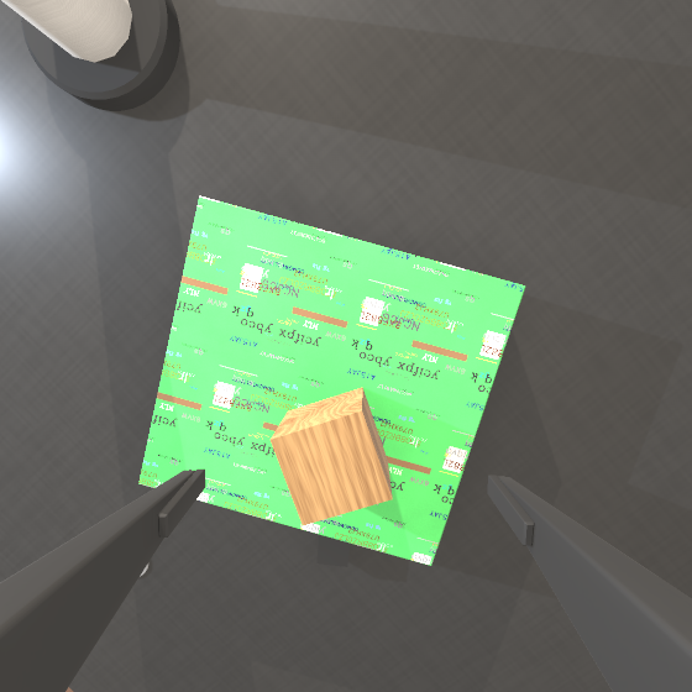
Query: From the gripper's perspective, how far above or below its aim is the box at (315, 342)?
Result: Up by 27 millimetres
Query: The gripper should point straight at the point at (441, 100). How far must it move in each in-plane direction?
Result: Right by 59 millimetres / up by 175 millimetres
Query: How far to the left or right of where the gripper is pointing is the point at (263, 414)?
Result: Left by 49 millimetres
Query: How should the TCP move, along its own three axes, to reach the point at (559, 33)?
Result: Right by 128 millimetres / up by 211 millimetres / forward by 161 millimetres
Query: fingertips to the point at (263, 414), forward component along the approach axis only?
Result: 121 millimetres
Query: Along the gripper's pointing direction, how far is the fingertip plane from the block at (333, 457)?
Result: 74 millimetres
